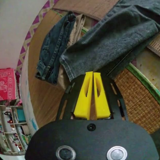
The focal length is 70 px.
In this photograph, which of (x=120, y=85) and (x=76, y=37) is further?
(x=76, y=37)

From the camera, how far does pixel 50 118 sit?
1.669 feet

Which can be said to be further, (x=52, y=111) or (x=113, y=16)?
(x=52, y=111)

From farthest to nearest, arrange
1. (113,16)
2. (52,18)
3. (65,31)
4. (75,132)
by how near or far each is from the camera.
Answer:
(52,18) > (65,31) > (113,16) > (75,132)

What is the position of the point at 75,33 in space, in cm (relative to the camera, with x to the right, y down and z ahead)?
(-3.2, -23.9, 33.5)

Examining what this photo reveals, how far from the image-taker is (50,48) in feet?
1.165

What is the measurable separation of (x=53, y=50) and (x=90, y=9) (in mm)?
363

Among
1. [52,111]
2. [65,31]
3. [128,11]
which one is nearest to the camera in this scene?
[128,11]

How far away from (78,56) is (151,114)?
1.145ft

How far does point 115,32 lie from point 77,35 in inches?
7.84

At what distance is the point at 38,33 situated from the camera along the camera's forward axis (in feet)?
3.318

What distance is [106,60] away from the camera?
240 mm

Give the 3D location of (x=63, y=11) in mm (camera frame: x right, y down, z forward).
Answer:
(-232, -752, 587)

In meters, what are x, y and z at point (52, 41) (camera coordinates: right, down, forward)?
(-0.155, -0.202, 0.350)

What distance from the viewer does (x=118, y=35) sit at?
0.217m

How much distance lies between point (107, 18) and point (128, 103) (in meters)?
0.363

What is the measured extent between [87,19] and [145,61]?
40.5 centimetres

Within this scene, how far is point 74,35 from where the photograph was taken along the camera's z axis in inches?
12.98

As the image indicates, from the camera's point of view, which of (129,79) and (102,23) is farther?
(102,23)

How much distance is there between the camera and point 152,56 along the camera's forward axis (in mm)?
157

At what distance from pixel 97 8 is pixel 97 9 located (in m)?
0.016

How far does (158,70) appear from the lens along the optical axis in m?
0.144

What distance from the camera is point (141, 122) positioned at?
0.156m
